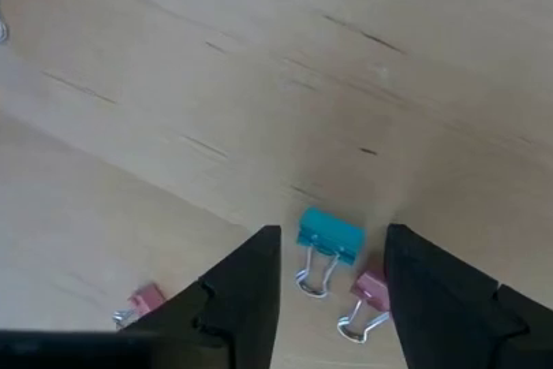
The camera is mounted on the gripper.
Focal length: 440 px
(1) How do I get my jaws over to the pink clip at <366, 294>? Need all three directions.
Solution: 7mm right, 9mm down, 8mm back
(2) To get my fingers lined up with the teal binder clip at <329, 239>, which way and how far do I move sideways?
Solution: 2mm left
